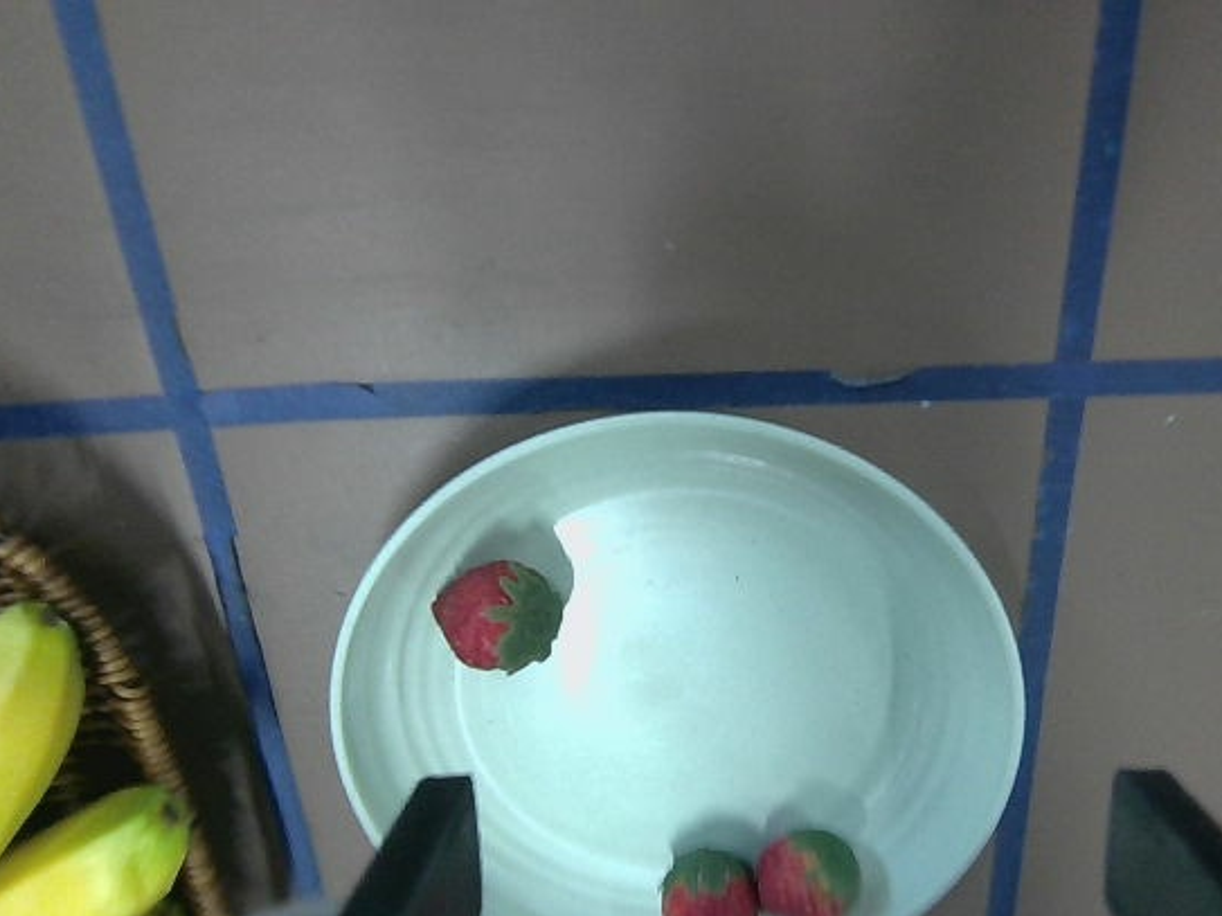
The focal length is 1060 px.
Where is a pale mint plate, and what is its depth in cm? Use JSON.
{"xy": [784, 653], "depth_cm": 31.3}
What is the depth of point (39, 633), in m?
0.26
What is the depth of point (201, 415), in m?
0.29
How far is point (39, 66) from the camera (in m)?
0.25
